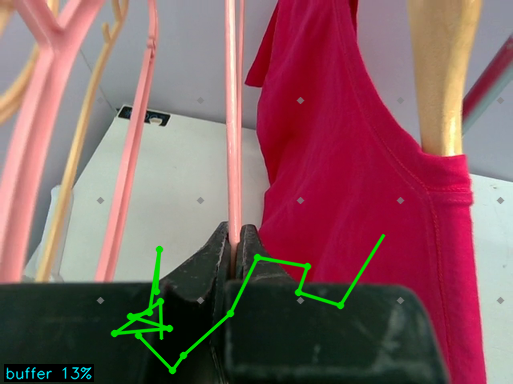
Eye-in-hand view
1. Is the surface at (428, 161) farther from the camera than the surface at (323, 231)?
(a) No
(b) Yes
a
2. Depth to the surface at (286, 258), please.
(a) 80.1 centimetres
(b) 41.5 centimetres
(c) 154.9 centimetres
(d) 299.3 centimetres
b
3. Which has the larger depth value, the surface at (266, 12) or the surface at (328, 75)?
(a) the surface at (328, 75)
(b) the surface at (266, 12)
b
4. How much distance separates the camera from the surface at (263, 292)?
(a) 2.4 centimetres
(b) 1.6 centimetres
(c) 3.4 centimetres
c
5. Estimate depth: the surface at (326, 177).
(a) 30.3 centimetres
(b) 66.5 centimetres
a
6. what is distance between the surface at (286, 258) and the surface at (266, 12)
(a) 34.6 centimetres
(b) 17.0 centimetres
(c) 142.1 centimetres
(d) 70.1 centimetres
a
